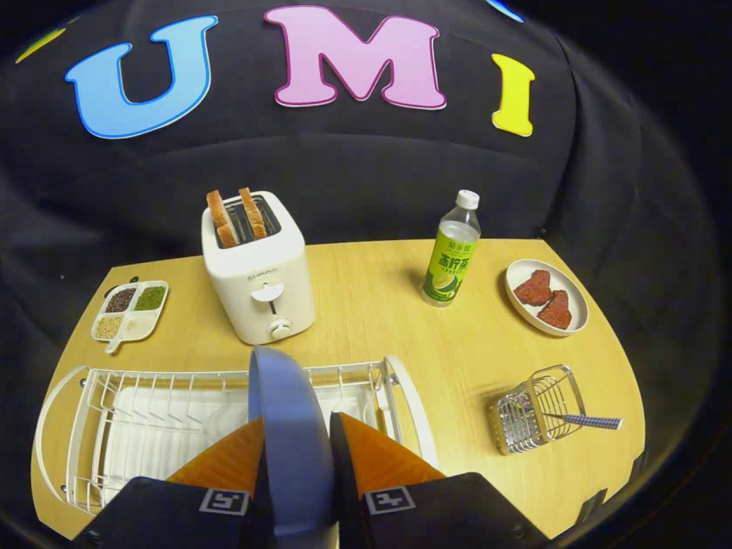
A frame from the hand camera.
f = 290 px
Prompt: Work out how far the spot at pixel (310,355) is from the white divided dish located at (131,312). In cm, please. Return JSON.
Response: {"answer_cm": 33}

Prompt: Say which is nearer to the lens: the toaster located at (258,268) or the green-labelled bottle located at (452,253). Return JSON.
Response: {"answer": "toaster"}

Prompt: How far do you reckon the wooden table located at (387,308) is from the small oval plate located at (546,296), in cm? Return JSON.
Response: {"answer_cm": 33}

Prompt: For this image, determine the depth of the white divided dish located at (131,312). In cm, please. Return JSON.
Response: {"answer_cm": 37}

